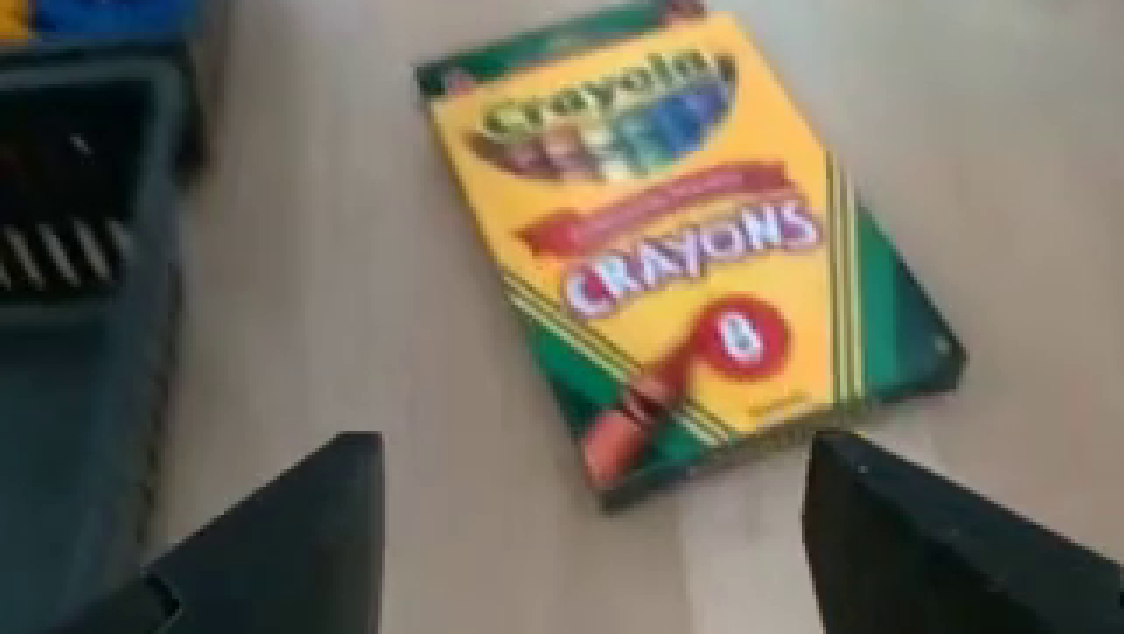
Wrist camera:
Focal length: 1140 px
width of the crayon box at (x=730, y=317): 2.8 in
